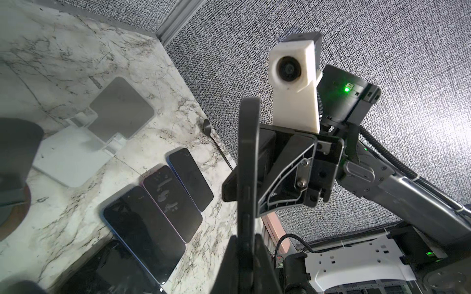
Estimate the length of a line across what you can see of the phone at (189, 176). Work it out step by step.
Physical size ≈ 14.6 cm
Edges: (175, 151), (207, 206)
Size in pixels = √((207 - 175)² + (206 - 151)²) = 64 px
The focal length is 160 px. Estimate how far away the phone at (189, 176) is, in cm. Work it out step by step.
Distance from the camera = focal length · physical size / size in pixels = 160 · 14.6 / 64 = 36.5 cm
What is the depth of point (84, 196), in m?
0.230
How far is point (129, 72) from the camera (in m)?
0.383
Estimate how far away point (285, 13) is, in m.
0.496
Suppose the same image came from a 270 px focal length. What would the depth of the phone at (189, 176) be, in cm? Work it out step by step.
Distance from the camera = focal length · physical size / size in pixels = 270 · 14.6 / 64 = 61.6 cm
